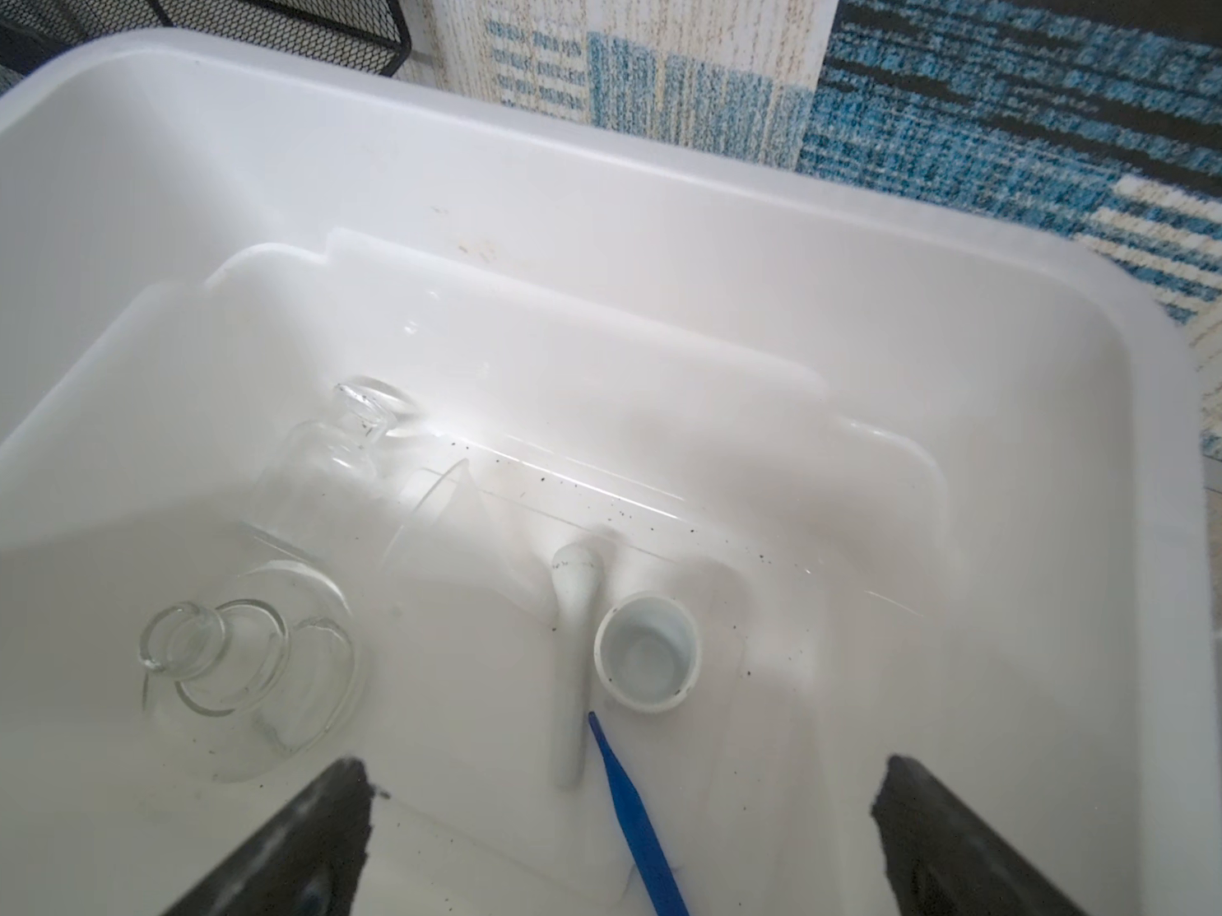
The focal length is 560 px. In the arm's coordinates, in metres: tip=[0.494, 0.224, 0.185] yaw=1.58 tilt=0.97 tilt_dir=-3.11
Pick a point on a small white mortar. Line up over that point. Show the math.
Small white mortar: at (647, 650)
Going straight down, the gripper lands at: (628, 803)
Offset right in the picture ≈ 0.010 m
Offset up in the picture ≈ 0.059 m
Picture right, in the arm's axes = (cos(yaw), sin(yaw)) = (cos(1.58), sin(1.58)) = (-0.009, 1.000)
Picture up, in the arm's axes = (-sin(yaw), cos(yaw)) = (-1.000, -0.009)
Move = offset right * picture right + offset up * picture up = 0.010 * (-0.009, 1.000) + 0.059 * (-1.000, -0.009) = (-0.059, 0.009) m
Goal = tip + move = (0.494, 0.224) + (-0.059, 0.009) = (0.435, 0.233) m
Length of the move = sqrt((-0.059)^2 + 0.009^2) = 0.060 m
Lined up before moving (within 0.02 m)? 0.060 >= 0.02, so no
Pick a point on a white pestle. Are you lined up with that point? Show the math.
White pestle: at (573, 679)
Going straight down, the gripper lands at: (628, 803)
Offset right in the picture ≈ -0.025 m
Offset up in the picture ≈ 0.047 m
Picture right, in the arm's axes = (cos(yaw), sin(yaw)) = (cos(1.58), sin(1.58)) = (-0.009, 1.000)
Picture up, in the arm's axes = (-sin(yaw), cos(yaw)) = (-1.000, -0.009)
Move = offset right * picture right + offset up * picture up = -0.025 * (-0.009, 1.000) + 0.047 * (-1.000, -0.009) = (-0.047, -0.025) m
Goal = tip + move = (0.494, 0.224) + (-0.047, -0.025) = (0.447, 0.199) m
Length of the move = sqrt((-0.047)^2 + (-0.025)^2) = 0.053 m
Lined up (within 0.02 m)? 0.053 >= 0.02, so no
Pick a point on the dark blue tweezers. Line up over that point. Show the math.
Dark blue tweezers: at (647, 841)
Going straight down, the gripper lands at: (628, 803)
Offset right in the picture ≈ 0.008 m
Offset up in the picture ≈ -0.013 m
Picture right, in the arm's axes = (cos(yaw), sin(yaw)) = (cos(1.58), sin(1.58)) = (-0.009, 1.000)
Picture up, in the arm's axes = (-sin(yaw), cos(yaw)) = (-1.000, -0.009)
Move = offset right * picture right + offset up * picture up = 0.008 * (-0.009, 1.000) + (-0.013) * (-1.000, -0.009) = (0.013, 0.008) m
Goal = tip + move = (0.494, 0.224) + (0.013, 0.008) = (0.507, 0.232) m
Length of the move = sqrt(0.013^2 + 0.008^2) = 0.015 m
Lined up before moving (within 0.02 m)? 0.015 < 0.02, so yes
